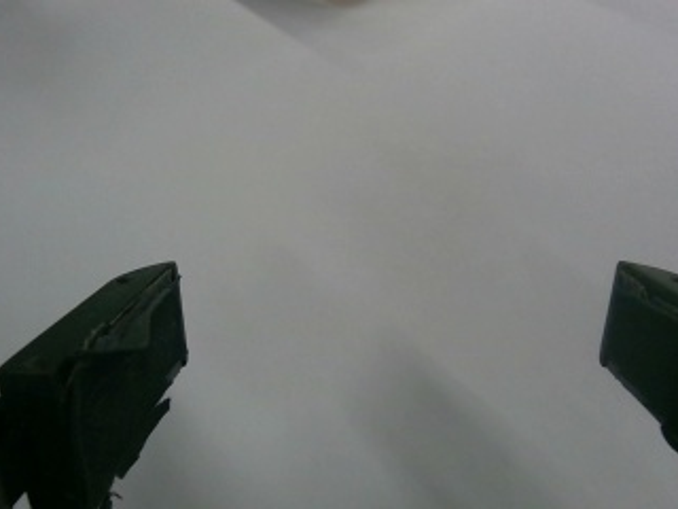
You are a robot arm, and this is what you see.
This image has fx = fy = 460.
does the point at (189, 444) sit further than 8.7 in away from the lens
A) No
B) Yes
A
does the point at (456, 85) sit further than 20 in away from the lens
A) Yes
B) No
B
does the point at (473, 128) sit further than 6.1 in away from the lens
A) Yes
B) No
A
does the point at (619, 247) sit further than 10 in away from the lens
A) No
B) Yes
A
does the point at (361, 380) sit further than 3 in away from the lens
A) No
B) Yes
B
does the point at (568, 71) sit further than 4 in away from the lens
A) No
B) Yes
B
